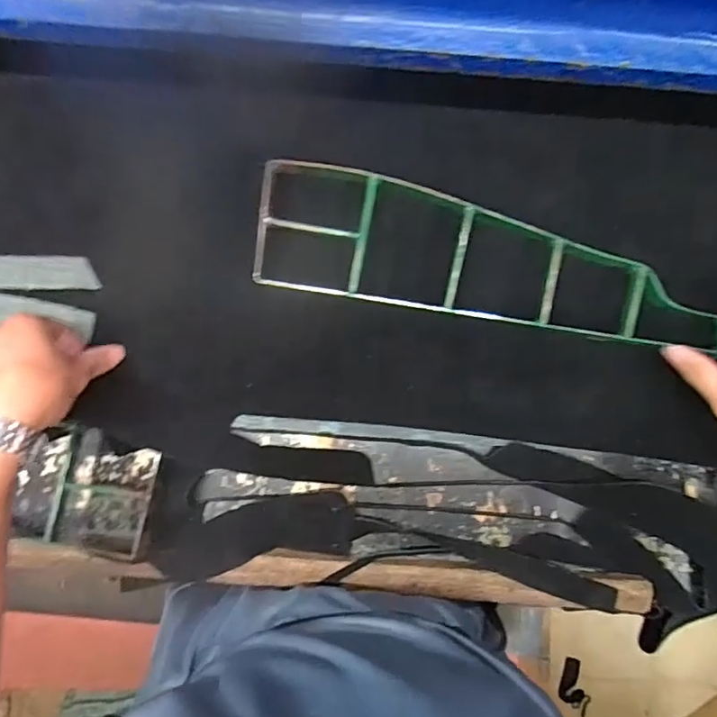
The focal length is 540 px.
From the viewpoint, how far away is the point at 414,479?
1.679ft

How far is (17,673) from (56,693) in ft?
0.393

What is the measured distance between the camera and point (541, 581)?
48.6 centimetres

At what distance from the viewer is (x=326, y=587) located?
0.465m

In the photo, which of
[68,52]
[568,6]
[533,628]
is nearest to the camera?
[568,6]

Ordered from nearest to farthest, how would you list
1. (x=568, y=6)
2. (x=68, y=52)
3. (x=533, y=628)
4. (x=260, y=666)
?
(x=260, y=666) < (x=568, y=6) < (x=68, y=52) < (x=533, y=628)

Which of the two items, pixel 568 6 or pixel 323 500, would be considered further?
pixel 323 500

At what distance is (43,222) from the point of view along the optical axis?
1.670 ft

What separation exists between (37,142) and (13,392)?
0.256m

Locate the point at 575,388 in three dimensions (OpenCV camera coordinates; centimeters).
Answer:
(19.3, 2.7, 47.8)

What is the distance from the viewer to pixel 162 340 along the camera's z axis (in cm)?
50.2

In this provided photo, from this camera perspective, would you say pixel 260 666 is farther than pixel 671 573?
No

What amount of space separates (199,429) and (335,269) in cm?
19.5

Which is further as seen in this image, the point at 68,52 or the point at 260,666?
the point at 68,52

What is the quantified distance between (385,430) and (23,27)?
0.412m

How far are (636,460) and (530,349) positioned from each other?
164mm

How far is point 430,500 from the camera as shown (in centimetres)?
51.3

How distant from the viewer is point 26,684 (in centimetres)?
149.6

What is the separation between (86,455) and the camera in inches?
20.16

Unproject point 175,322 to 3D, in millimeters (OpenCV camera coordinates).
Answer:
(-168, -32, 500)

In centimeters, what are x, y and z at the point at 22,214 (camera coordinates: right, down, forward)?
(-31.1, -13.2, 50.7)

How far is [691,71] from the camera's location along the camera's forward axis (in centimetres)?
39.3

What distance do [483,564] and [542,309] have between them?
23.8 centimetres
